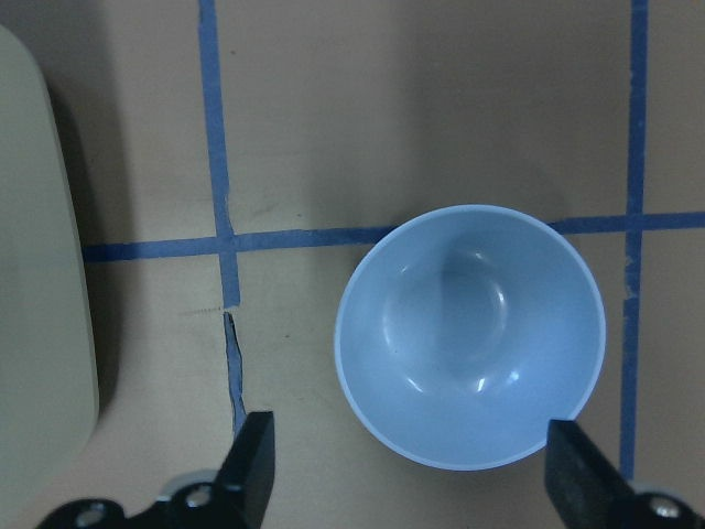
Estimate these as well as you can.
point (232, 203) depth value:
29.6 cm
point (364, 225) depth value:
30.0 cm
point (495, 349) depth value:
30.1 cm
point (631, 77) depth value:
29.1 cm
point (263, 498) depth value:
13.7 cm
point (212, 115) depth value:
28.9 cm
